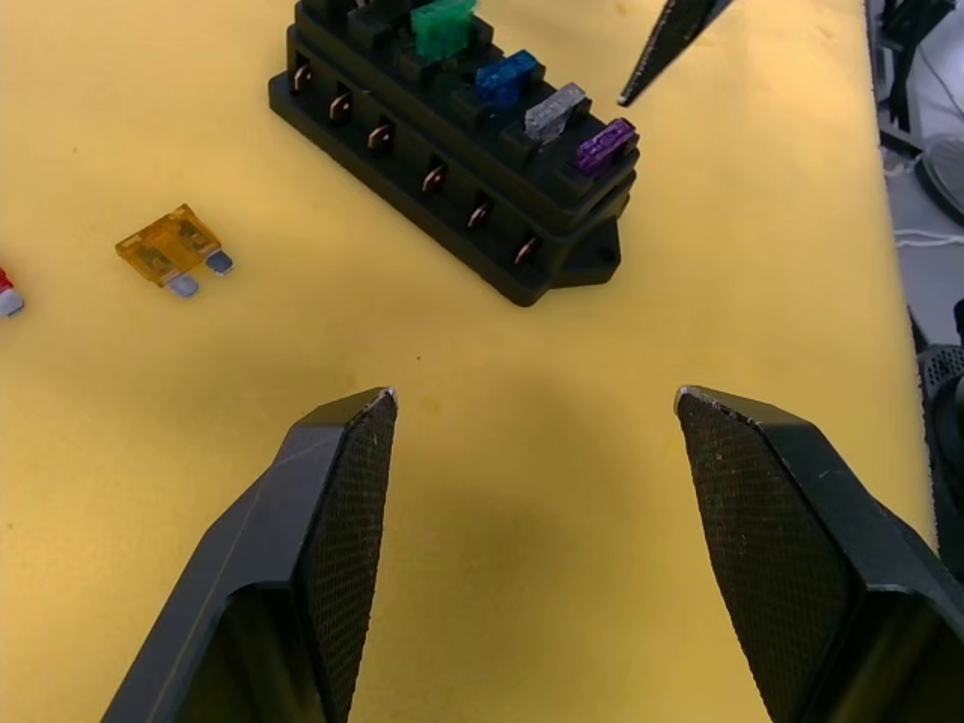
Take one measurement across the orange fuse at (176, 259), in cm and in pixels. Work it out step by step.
True size ≈ 1.9 cm
Endpoints: (152, 223), (197, 290)
Size in the image = √((197 − 152)² + (290 − 223)²) = 81 px
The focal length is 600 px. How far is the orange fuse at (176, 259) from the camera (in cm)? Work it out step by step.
Distance = focal length × true size / size in the image = 600 × 1.9 / 81 = 14.1 cm
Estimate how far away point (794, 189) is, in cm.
21.3
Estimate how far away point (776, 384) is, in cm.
16.7
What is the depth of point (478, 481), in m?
0.14
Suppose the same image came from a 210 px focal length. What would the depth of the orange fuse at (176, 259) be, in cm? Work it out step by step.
Distance = focal length × true size / size in the image = 210 × 1.9 / 81 = 4.9 cm
